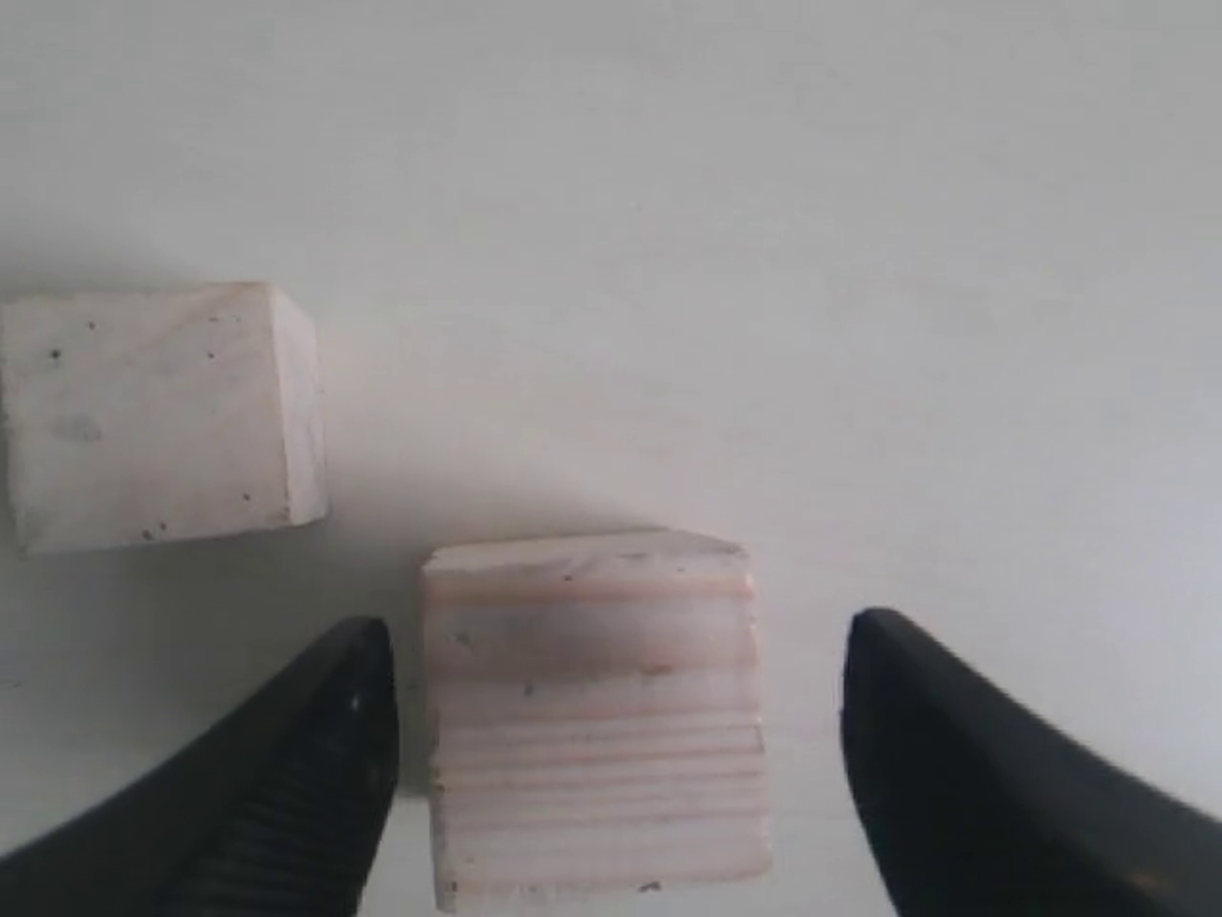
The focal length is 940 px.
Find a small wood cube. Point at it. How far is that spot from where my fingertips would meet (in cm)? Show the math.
Where the fingertips would meet: at (620, 686), depth ≈ 12.0 cm
Small wood cube: at (163, 415), depth ≈ 14.5 cm
Forward = object depth - fingertip depth = 14.5 - 12.0 = 2.5 cm
Right of the fingertips ≈ -7.0 cm
Down from the fingertips ≈ -3.5 cm
Distance = √(forward² + right² + down²) = √(2.5² + (-7.0)² + (-3.5)²) = 8.2 cm
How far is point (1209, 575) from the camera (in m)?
0.21
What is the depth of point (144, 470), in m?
0.14
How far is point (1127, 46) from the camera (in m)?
0.21
